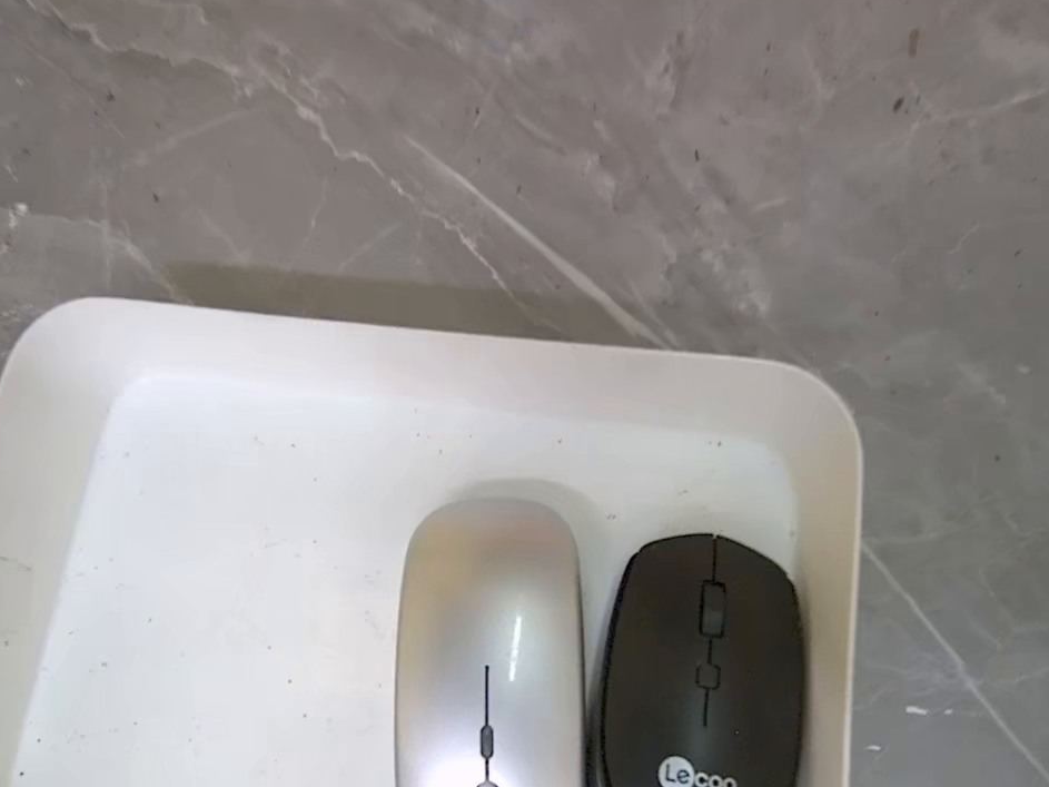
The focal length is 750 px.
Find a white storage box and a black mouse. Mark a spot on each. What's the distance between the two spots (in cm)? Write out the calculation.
White storage box: at (150, 691), depth ≈ 26.3 cm
Black mouse: at (692, 751), depth ≈ 20.3 cm
Difference in the image plane ≈ 17.4 cm
Depth difference = 26.3 − 20.3 = 6.0 cm
Distance = √(difference in the image plane² + depth difference²) = √(17.4² + 6.0²) = 18.4 cm
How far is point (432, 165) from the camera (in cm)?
30.0
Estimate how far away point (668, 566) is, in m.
0.226
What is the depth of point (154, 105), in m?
0.320
